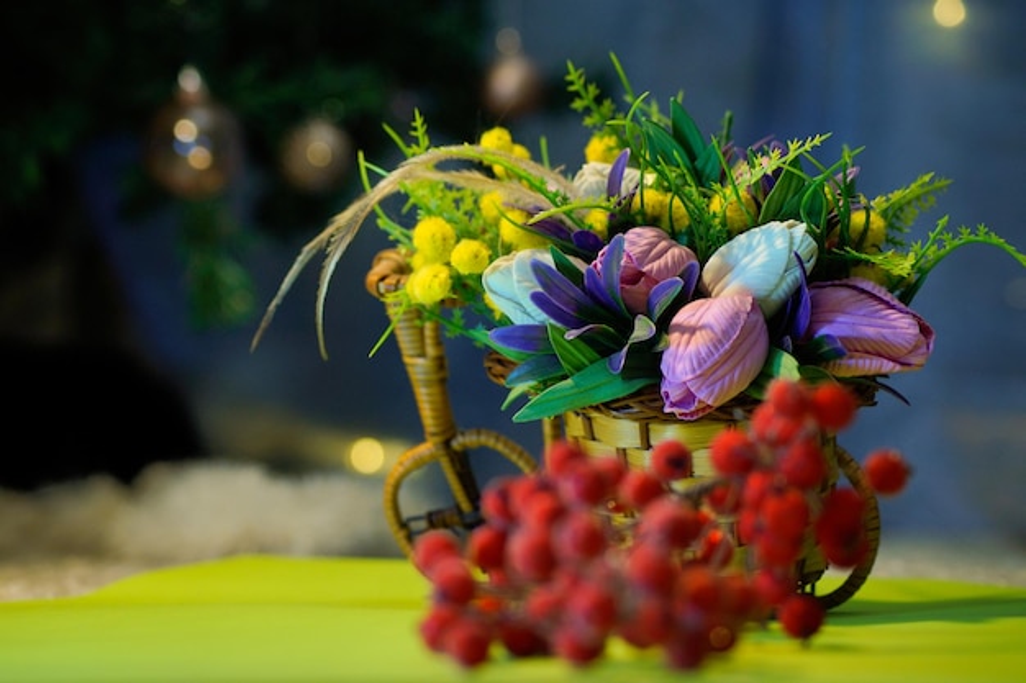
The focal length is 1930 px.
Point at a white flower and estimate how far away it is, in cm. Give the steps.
Location: (762, 264)
Opposite edges: (703, 285), (815, 244)
Size in the image = sqrt((815 - 703)^2 + (285 - 244)^2) = 119 px
Actual size ≈ 5.1 cm
Distance from the camera = focal length * actual size / size in the image = 1930 * 5.1 / 119 = 82.7 cm
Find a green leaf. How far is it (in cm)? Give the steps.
Location: (581, 392)
Opposite edges: (513, 415), (651, 377)
Size in the image = sqrt((651 - 513)^2 + (415 - 377)^2) = 143 px
Actual size ≈ 6.2 cm
Distance from the camera = focal length * actual size / size in the image = 1930 * 6.2 / 143 = 83.7 cm
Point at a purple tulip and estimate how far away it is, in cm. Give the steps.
Location: (867, 328)
Opposite edges: (808, 292), (925, 359)
Size in the image = sqrt((925 - 808)^2 + (359 - 292)^2) = 135 px
Actual size ≈ 5.8 cm
Distance from the camera = focal length * actual size / size in the image = 1930 * 5.8 / 135 = 82.9 cm
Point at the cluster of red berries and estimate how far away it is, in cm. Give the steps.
Location: (654, 542)
Opposite edges: (428, 611), (905, 469)
Size in the image = sqrt((905 - 428)^2 + (611 - 469)^2) = 498 px
Actual size ≈ 17.5 cm
Distance from the camera = focal length * actual size / size in the image = 1930 * 17.5 / 498 = 67.8 cm
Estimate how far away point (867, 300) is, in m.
0.84
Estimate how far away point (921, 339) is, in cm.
83.5
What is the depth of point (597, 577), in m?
0.64
